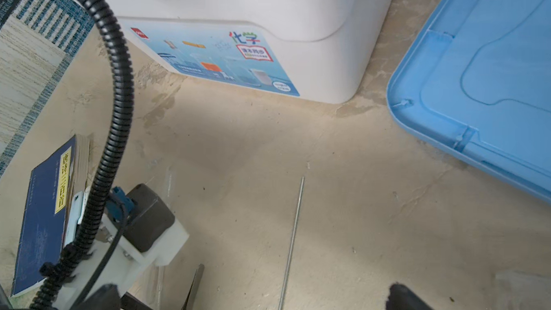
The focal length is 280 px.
**Pushing the blue lid at (519,85) leftward: does that bring it nearer the image centre?**
Yes.

**Which border of the image, right or left, is farther from the blue lid at (519,85)?**
Left.

